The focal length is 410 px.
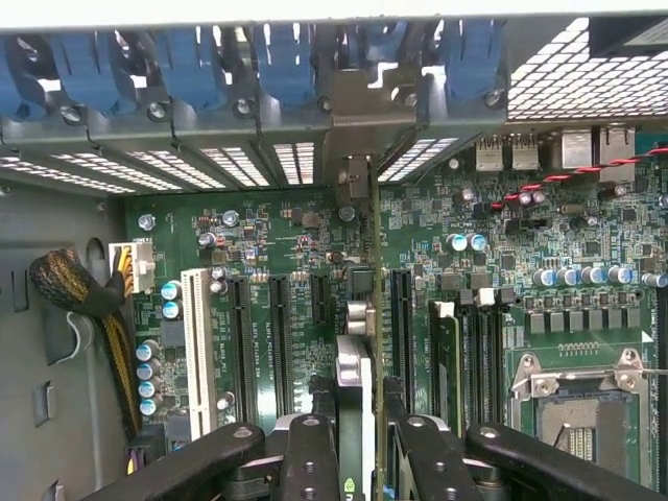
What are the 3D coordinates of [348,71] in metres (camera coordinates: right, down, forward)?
(0.004, -0.044, 0.097)

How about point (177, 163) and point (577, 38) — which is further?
point (177, 163)

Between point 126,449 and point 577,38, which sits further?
point 126,449

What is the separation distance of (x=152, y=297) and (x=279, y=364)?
0.235 ft

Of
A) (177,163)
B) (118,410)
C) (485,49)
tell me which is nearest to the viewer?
(485,49)

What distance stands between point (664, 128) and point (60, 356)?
0.287 meters

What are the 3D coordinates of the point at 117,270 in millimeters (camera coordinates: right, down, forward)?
(-88, 6, 168)

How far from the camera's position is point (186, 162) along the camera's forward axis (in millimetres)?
130

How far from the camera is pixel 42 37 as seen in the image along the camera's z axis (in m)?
0.086

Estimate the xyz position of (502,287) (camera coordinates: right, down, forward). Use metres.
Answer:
(0.089, 0.017, 0.214)

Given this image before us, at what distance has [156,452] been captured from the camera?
0.652ft

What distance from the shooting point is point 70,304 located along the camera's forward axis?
0.139m

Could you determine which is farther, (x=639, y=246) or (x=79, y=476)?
(x=639, y=246)

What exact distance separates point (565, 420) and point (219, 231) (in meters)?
0.206

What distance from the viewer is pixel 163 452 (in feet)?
0.671

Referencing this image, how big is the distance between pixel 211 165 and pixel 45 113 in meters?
0.052

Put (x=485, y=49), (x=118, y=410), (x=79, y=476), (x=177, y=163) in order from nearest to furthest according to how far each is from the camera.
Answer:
(x=485, y=49), (x=177, y=163), (x=79, y=476), (x=118, y=410)

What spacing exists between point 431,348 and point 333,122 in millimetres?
147

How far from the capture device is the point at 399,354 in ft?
0.690

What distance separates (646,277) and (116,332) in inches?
10.62

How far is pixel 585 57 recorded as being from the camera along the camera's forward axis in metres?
0.115

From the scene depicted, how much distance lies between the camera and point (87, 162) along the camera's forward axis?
0.401 feet

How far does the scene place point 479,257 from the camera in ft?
0.699
